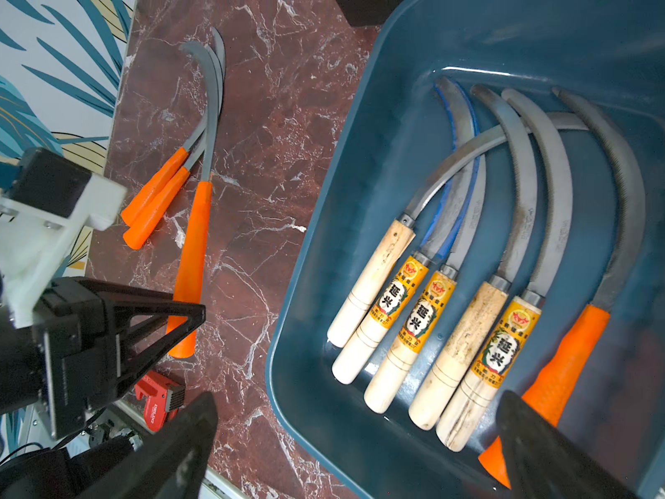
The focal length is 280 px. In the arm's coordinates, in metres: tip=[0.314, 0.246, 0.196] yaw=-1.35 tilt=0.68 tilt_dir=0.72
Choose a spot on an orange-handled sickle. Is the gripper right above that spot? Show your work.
Orange-handled sickle: at (548, 396)
Going straight down, the gripper lands at: (422, 333)
Offset right in the image ≈ 0.091 m
Offset up in the image ≈ -0.040 m
Image right, in the arm's axes = (cos(yaw), sin(yaw)) = (cos(-1.35), sin(-1.35)) = (0.219, -0.976)
Image up, in the arm's axes = (-sin(yaw), cos(yaw)) = (0.976, 0.219)
Move = offset right × image right + offset up × image up = 0.091 × (0.219, -0.976) + (-0.040) × (0.976, 0.219) = (-0.019, -0.098) m
Target = tip + move = (0.314, 0.246) + (-0.019, -0.098) = (0.295, 0.148) m
Length of the move = √((-0.019)² + (-0.098)²) = 0.100 m
Lined up (within 0.02 m)? 0.100 ≥ 0.02, so no
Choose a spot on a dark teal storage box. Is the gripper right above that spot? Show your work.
Dark teal storage box: at (664, 61)
Going straight down, the gripper lands at: (422, 333)
Offset right in the image ≈ 0.166 m
Offset up in the image ≈ 0.176 m
Image right, in the arm's axes = (cos(yaw), sin(yaw)) = (cos(-1.35), sin(-1.35)) = (0.219, -0.976)
Image up, in the arm's axes = (-sin(yaw), cos(yaw)) = (0.976, 0.219)
Move = offset right × image right + offset up × image up = 0.166 × (0.219, -0.976) + 0.176 × (0.976, 0.219) = (0.208, -0.123) m
Target = tip + move = (0.314, 0.246) + (0.208, -0.123) = (0.522, 0.123) m
Length of the move = √(0.208² + (-0.123)²) = 0.242 m
Lined up (within 0.02 m)? 0.242 ≥ 0.02, so no
